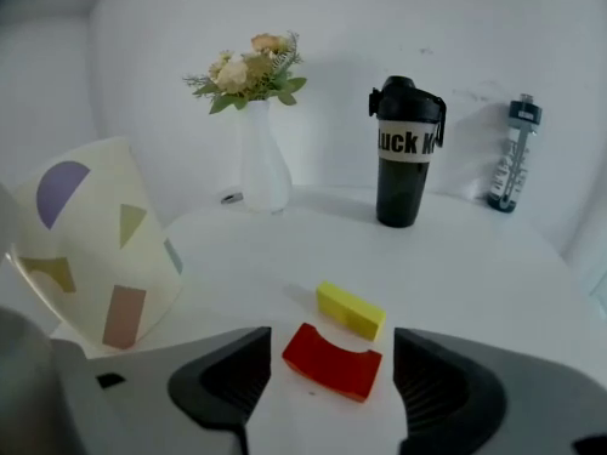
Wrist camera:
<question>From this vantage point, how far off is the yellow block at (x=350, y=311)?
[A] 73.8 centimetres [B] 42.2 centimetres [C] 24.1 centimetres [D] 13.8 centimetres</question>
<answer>D</answer>
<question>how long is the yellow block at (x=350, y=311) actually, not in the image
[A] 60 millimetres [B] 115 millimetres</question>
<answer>A</answer>
